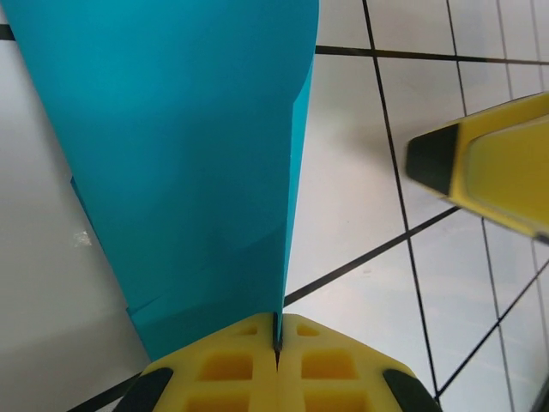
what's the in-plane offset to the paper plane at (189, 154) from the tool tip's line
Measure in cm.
Left: 2.7 centimetres / up: 4.0 centimetres
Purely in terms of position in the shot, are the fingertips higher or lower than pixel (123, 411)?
Higher
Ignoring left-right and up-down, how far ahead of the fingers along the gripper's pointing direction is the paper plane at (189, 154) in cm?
3.2 centimetres
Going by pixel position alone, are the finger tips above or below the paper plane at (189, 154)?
Below
